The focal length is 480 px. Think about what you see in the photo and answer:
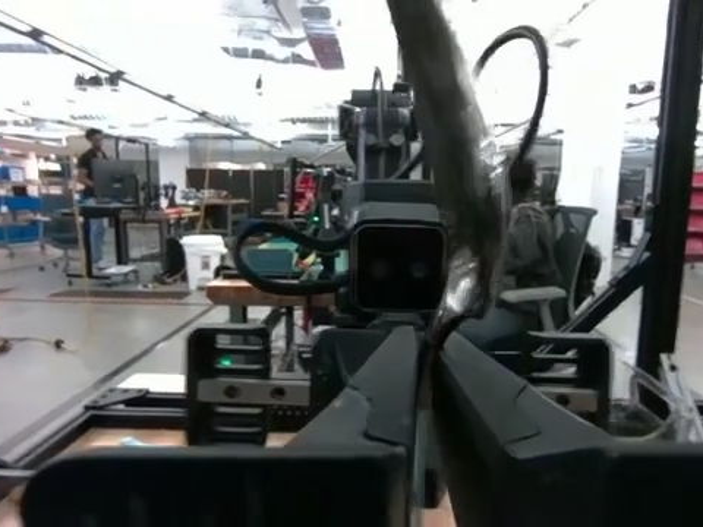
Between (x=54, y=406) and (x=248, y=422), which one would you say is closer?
(x=248, y=422)

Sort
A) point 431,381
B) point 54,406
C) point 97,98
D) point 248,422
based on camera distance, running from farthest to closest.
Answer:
point 97,98
point 54,406
point 248,422
point 431,381

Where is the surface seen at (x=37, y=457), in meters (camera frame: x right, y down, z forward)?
(-0.342, 0.212, 0.533)

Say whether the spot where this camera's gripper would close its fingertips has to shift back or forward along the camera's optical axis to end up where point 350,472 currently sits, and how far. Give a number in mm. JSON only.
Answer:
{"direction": "back", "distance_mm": 74}

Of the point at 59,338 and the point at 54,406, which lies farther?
the point at 59,338

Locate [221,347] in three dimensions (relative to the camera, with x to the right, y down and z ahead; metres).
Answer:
(-0.058, 0.038, 0.218)

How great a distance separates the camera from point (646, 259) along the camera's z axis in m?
0.552

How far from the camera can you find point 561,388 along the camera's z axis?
8.08 inches

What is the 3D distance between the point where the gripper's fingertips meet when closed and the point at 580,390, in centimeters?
13.0

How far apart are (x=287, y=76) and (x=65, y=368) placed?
11.525 feet

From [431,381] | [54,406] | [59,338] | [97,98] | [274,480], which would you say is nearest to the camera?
[274,480]

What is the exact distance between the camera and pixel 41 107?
496.4 centimetres

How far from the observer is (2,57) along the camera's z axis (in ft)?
15.702

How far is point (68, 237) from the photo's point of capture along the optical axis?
513.3 centimetres

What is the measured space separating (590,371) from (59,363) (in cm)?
366.1

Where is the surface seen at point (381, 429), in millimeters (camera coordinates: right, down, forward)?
(4, 21, 61)

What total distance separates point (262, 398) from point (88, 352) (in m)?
3.714

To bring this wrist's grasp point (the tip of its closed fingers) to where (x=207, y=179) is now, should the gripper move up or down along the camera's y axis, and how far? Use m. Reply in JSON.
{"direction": "up", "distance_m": 0.935}

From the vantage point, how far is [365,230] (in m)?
0.218

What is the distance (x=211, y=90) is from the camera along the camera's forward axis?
16.891ft

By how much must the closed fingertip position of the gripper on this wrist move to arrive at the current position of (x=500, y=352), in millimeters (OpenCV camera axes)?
(55, 23, 115)

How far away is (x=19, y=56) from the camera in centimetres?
480.8

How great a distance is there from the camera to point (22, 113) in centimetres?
493.8

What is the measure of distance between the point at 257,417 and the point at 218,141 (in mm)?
5493

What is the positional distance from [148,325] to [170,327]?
0.736ft

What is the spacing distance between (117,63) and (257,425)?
5659mm

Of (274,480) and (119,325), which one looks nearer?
(274,480)
